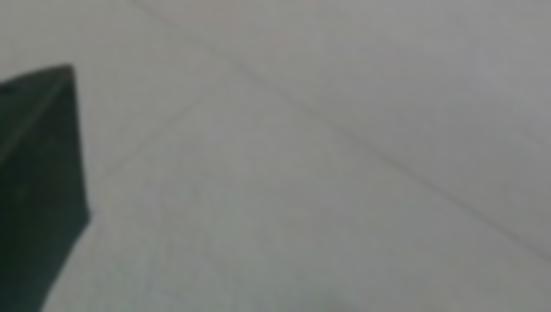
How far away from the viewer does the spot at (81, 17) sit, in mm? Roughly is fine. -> 212 millimetres.
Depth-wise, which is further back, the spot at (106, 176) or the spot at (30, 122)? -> The spot at (106, 176).
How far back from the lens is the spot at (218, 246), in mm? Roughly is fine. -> 162 millimetres.
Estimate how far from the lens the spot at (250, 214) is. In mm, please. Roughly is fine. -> 167 millimetres.
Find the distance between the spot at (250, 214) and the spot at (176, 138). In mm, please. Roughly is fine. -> 30 millimetres.
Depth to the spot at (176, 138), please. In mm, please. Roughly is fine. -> 181 millimetres.
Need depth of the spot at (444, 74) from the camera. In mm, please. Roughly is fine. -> 194 millimetres.
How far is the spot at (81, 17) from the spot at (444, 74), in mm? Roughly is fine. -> 111 millimetres.
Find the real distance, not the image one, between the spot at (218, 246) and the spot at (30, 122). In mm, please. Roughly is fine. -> 86 millimetres.
